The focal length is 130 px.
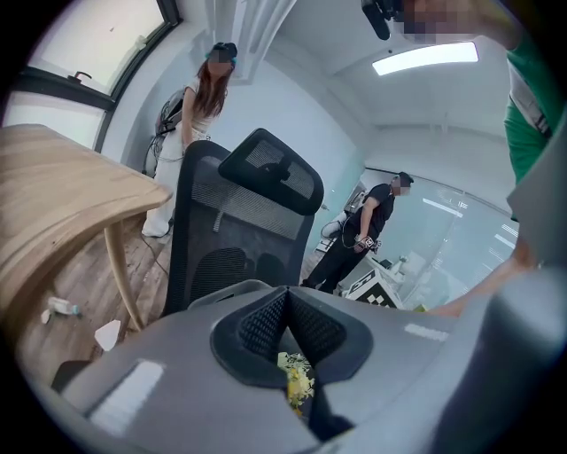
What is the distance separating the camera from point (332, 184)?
2.50 m

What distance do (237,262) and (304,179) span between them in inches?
13.16

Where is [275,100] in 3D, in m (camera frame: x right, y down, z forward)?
(-0.154, -1.822, 1.561)

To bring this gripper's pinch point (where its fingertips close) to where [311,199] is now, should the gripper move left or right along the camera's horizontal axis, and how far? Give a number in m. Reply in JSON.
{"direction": "right", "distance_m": 0.080}

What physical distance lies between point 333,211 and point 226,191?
271.3 cm

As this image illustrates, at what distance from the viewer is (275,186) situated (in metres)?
0.41

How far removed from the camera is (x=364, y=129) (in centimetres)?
231.9

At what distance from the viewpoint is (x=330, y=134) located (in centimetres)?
207.4

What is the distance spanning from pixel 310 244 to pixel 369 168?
214.1cm

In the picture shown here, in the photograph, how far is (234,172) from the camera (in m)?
0.31

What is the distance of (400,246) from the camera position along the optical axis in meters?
1.70

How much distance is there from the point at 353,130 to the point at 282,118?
1532mm

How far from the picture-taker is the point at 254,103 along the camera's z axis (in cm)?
149.2

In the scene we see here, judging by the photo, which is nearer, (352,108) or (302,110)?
(302,110)

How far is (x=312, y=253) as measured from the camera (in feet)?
9.57

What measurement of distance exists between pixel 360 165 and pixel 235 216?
310.4 cm

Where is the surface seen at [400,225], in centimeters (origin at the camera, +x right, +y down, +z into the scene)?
(185.9, 4.0, 177.5)

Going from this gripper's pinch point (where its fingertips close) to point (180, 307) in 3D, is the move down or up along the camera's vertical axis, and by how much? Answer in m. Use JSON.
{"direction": "down", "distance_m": 0.150}

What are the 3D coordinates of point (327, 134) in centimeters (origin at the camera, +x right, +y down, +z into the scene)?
(72.6, -157.8, 205.4)

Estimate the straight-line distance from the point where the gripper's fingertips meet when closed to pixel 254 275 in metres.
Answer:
0.31

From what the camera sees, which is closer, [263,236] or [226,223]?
[226,223]

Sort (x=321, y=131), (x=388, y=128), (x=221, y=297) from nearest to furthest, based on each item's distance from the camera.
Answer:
(x=221, y=297), (x=321, y=131), (x=388, y=128)

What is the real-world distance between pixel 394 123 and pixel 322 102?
1592 millimetres

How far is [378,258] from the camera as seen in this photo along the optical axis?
192.1cm

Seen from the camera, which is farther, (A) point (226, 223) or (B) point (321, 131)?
(B) point (321, 131)

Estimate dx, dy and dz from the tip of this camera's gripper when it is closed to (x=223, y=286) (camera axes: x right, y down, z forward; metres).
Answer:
(-0.173, 0.115, 0.204)

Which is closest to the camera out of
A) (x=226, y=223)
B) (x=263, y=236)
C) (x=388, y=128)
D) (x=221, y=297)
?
(x=221, y=297)
